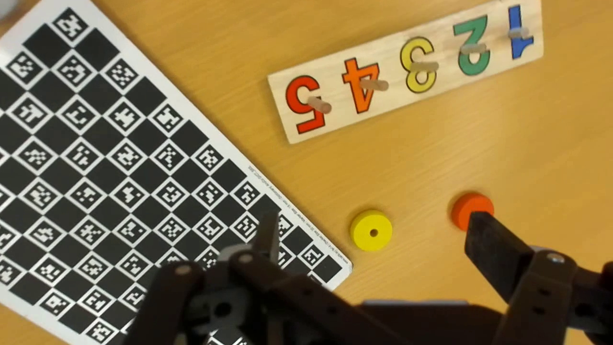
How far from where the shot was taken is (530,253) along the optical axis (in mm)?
122

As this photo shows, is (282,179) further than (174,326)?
Yes

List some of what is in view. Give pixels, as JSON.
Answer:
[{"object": "yellow ring", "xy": [372, 224]}]

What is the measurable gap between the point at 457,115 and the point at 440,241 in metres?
0.12

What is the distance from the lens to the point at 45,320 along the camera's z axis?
0.27m

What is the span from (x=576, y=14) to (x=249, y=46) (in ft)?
0.87

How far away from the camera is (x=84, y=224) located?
254mm

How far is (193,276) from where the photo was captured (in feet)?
0.34

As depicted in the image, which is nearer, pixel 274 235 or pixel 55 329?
pixel 274 235

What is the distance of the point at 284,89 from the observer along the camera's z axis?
0.832 ft

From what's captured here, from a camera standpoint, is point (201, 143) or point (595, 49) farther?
point (595, 49)

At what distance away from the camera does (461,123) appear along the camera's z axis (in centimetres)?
29.9

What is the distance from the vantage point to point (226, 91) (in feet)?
0.85

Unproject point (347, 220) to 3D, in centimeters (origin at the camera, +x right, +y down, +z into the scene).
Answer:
(3.5, 4.0, 30.9)

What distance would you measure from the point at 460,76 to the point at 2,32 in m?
0.32

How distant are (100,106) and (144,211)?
79 millimetres

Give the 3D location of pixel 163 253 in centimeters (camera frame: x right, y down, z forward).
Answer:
(-11.2, 6.1, 27.3)

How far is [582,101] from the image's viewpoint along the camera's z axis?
12.31 inches
